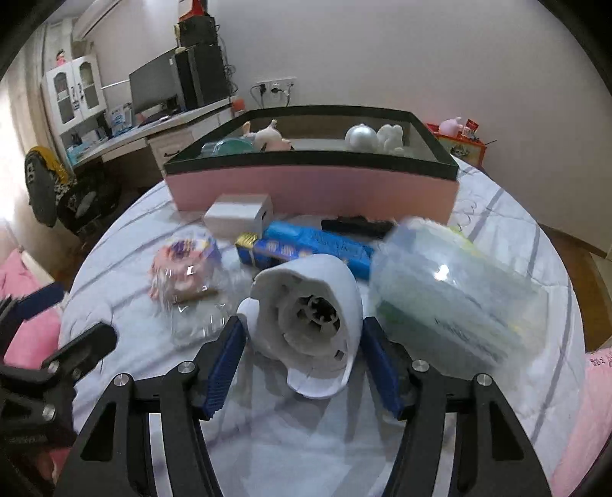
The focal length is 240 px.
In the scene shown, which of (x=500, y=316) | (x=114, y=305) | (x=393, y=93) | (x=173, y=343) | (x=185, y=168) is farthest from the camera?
(x=393, y=93)

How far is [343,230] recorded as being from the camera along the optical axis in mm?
172

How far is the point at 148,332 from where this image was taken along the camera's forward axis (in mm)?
127

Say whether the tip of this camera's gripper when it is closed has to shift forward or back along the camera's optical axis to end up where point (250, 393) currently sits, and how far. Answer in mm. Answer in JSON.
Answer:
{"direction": "back", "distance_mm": 28}

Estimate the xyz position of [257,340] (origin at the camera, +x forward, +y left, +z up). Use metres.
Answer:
(0.106, 0.020, -0.037)

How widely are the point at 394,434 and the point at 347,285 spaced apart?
0.07 meters

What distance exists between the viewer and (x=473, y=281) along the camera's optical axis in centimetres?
7.1

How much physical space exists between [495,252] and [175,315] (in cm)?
24.9

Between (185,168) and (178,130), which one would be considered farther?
(178,130)

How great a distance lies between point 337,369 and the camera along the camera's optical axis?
0.315 ft

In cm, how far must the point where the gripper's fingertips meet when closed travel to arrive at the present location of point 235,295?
4.8

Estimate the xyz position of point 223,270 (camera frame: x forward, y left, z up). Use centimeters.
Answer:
(16.2, 5.5, -0.6)

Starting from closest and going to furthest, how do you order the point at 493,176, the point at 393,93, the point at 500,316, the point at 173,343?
the point at 500,316
the point at 173,343
the point at 393,93
the point at 493,176

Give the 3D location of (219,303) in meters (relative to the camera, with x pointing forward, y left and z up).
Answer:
(0.141, 0.051, -0.026)

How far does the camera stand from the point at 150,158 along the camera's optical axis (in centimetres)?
165.1

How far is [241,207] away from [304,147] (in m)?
0.19

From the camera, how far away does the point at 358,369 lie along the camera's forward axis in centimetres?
10.7

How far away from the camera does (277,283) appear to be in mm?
98

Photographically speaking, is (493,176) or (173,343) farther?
(493,176)

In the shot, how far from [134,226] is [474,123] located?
1.51 metres

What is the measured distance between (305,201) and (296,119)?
0.759 ft

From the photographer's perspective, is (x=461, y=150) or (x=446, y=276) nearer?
(x=446, y=276)

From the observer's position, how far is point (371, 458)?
7.4 centimetres

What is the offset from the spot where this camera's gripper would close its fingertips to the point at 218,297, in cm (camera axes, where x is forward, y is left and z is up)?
(1.6, 5.5, 1.4)

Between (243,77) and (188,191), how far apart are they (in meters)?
1.33

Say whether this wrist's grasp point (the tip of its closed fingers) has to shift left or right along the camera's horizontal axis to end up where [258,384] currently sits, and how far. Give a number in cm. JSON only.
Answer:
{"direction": "left", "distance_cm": 2.2}

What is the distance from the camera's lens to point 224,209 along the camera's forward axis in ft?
0.61
